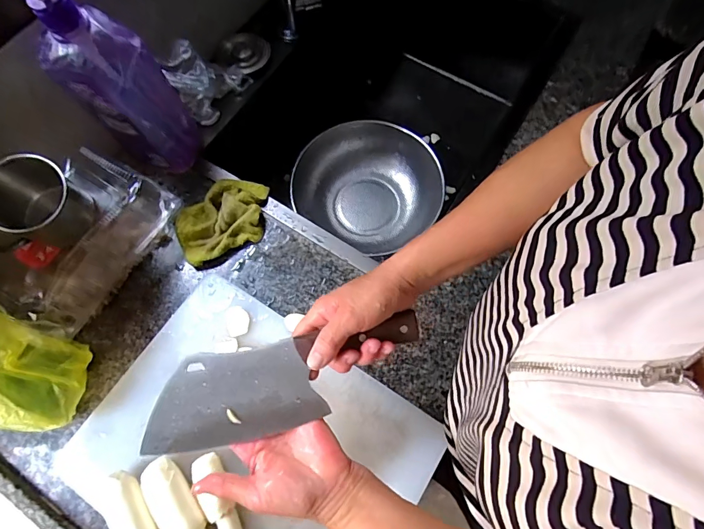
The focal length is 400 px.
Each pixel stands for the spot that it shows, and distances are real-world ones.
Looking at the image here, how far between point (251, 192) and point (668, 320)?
503 millimetres

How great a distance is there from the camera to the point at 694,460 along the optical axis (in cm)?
16.4

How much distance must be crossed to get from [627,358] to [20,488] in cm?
59.5

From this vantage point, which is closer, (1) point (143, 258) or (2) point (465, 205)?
(2) point (465, 205)

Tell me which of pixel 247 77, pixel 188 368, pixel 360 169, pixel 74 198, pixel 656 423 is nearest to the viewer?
pixel 656 423

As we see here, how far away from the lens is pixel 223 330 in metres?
0.504

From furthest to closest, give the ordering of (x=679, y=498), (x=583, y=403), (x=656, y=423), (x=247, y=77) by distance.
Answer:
(x=247, y=77)
(x=583, y=403)
(x=656, y=423)
(x=679, y=498)

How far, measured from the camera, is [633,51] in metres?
0.698

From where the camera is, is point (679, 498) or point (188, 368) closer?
point (679, 498)

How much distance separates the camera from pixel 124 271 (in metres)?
0.528

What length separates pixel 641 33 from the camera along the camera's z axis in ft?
2.307

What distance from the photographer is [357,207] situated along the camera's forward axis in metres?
0.809

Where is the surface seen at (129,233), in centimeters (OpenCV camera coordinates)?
(-30.1, -4.2, 54.4)

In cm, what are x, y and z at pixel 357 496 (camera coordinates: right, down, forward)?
(0.4, 19.5, 33.7)

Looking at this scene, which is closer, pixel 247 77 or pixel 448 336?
pixel 448 336

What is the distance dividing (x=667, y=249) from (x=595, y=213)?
0.060 metres

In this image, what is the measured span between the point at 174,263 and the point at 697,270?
53.8 centimetres

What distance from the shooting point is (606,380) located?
0.211 metres

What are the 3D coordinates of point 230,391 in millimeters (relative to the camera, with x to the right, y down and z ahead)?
(-108, 112, 357)

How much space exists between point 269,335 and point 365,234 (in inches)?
13.54

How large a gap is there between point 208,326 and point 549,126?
0.587m

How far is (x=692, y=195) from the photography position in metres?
0.198

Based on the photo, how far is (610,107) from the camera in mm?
292
